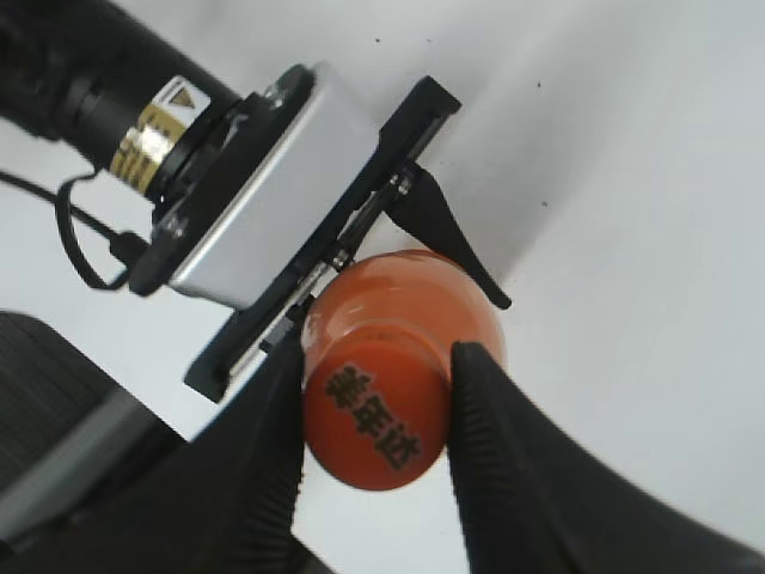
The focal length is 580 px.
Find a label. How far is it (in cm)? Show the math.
Pixel: (179, 102)
Edges: (123, 180), (192, 85)
Apparent size = √((192 − 123)² + (180 − 85)²) = 117 px
Real size ≈ 4.5 cm
Depth = focal length × real size ÷ apparent size = 580 × 4.5 ÷ 117 = 22.3 cm
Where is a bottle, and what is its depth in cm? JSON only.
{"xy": [356, 364], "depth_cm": 11.0}
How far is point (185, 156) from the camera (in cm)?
21.9
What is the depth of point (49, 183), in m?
0.357
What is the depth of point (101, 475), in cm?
66.4
